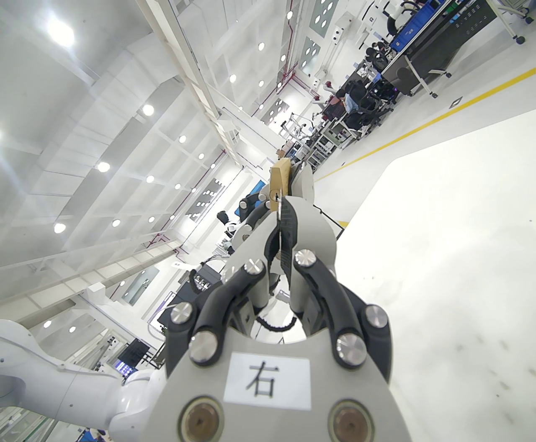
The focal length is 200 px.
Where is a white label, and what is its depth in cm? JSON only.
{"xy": [257, 379], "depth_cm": 5.2}
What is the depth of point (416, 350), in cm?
22.0
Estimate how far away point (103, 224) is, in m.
4.169
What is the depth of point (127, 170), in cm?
390.5
